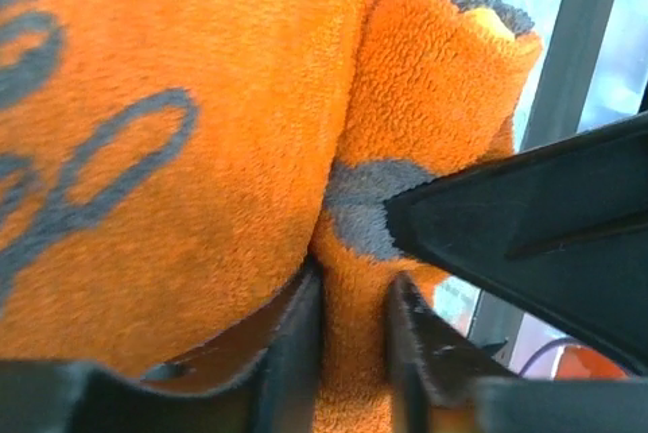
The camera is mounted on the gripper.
Operator: How far do I need to slide sideways to line up with the orange towel at (169, 54)?
Robot: Roughly 2.9 cm to the left for the orange towel at (169, 54).
Operator: How far off is the orange towel at (169, 54) from whoever took this picture?
Robot: Roughly 8.9 cm from the viewpoint.
